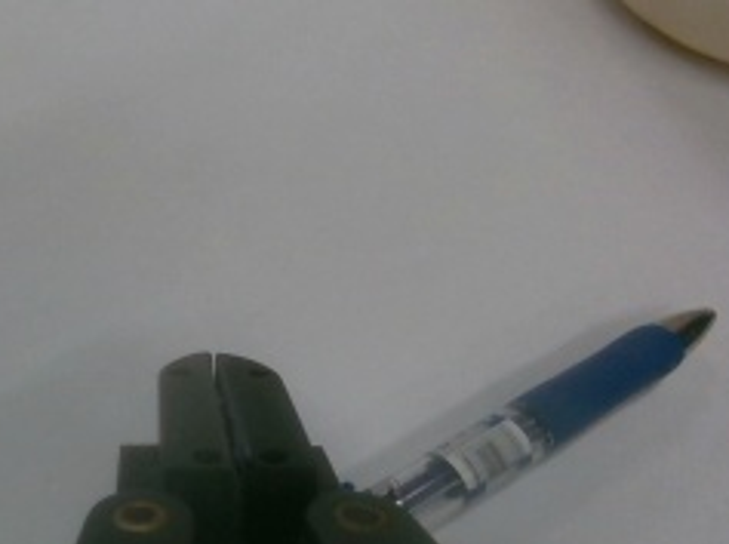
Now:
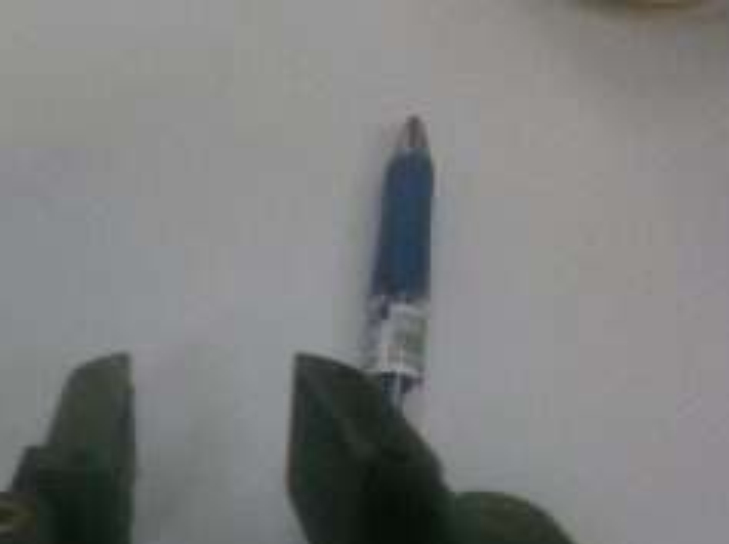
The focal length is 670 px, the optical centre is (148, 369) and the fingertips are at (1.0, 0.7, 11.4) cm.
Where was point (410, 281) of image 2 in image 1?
[548, 416]
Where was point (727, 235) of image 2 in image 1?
out of view
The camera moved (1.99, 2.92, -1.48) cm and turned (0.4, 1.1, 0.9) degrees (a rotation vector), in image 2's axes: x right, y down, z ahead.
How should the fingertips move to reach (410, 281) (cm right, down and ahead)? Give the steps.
Match in image 1: (548, 416)
Lens distortion: small
Corrected for the turn = (548, 416) rotated by (-0.4, -1.1, -0.9) degrees = (532, 414)
Disparity in y = 414 − 281 = 133 px
Pixels from centre = 414 − 369 = 45 px
Depth = (focal length × move down − pixels from centre × move ahead) ÷ disparity = (670 × 2.92 − 45 × (-1.48)) ÷ 133 = (1956.4 − (-66.6)) ÷ 133 = 2023 ÷ 133 = 15.2 cm
Right of the camera = (x − centre x) × depth ÷ focal length = (410 − 148) × 15.2 ÷ 670 = 5.9 cm
Down from the camera = (y − centre y) × depth ÷ focal length = (281 − 369) × 15.2 ÷ 670 = -2.0 cm
From the fingertips = (right, down, depth) − fingertips = (5.9, -2.0, 15.2) − (1.0, 0.7, 11.4) = (4.9, -2.7, 3.8) cm
Between the fingers? no
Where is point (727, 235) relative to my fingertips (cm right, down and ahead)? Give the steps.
Match in image 1: out of view, so can't triangulate
Depth by eye ≈ 16.6 cm
Right of the camera ≈ 14.5 cm
Down from the camera ≈ -3.4 cm
From the fingertips = (right, down, depth) − fingertips = (14.5, -3.4, 16.6) − (1.0, 0.7, 11.4) = (13.5, -4.1, 5.2) cm
Between the fingers? no
